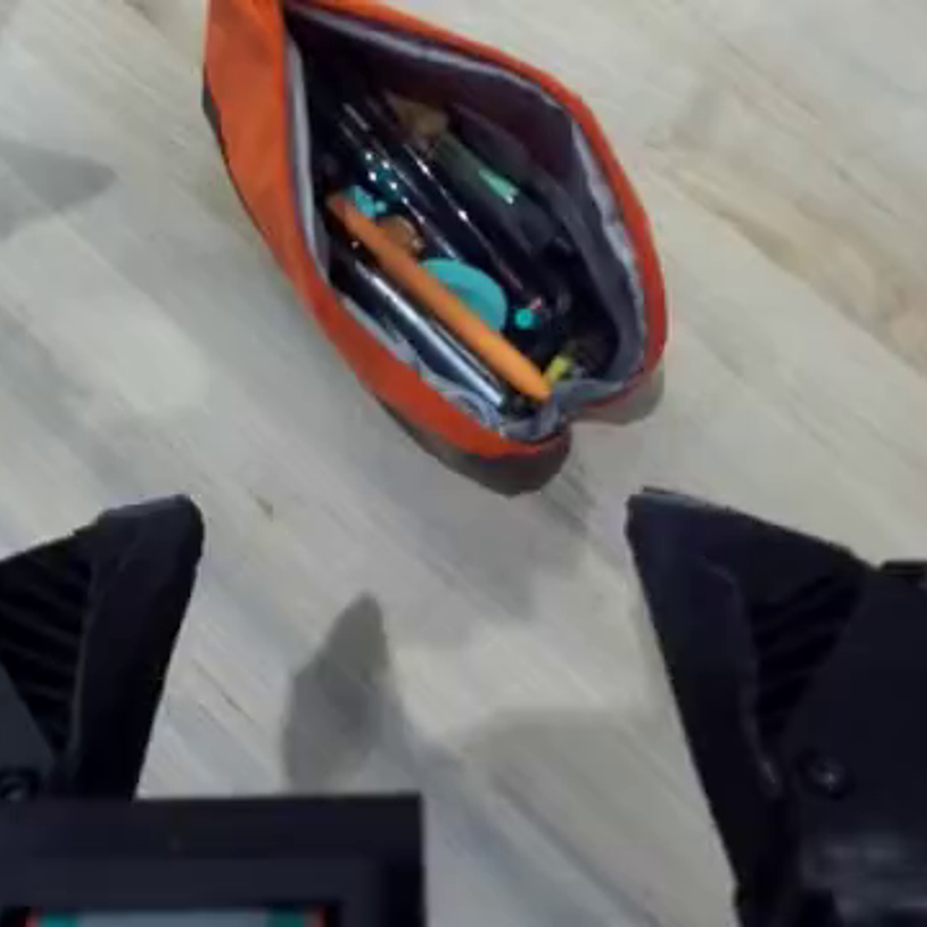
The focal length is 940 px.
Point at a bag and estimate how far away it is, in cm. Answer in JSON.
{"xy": [518, 124], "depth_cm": 32.1}
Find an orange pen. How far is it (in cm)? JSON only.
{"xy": [485, 343], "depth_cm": 32.9}
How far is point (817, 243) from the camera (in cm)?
37.8
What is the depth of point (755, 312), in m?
0.374
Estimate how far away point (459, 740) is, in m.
0.352
